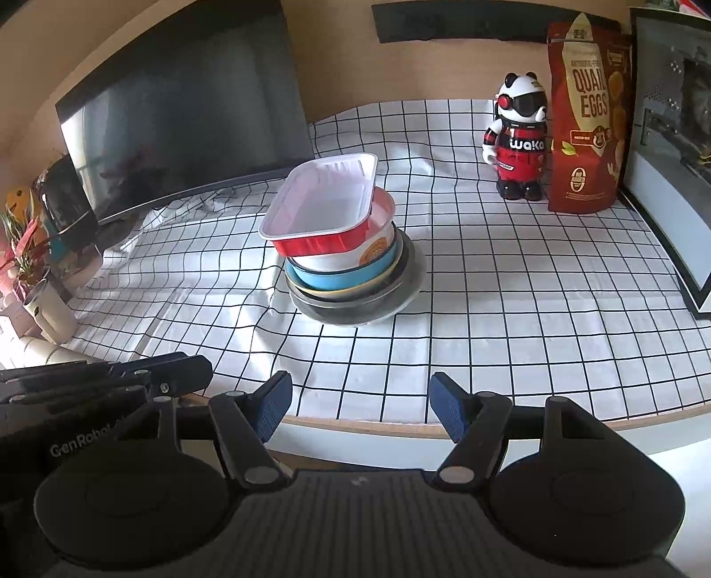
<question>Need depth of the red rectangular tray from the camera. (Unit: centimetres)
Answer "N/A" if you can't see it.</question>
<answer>~39.7 cm</answer>
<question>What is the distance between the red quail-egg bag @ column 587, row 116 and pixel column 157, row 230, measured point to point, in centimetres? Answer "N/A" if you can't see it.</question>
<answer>~91.7 cm</answer>
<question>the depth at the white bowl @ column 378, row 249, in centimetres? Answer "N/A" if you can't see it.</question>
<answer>~37.3 cm</answer>
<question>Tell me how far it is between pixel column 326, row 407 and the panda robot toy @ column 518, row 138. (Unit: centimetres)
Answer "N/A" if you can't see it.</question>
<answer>~52.6 cm</answer>
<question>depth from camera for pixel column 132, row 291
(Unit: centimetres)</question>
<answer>~61.0 cm</answer>
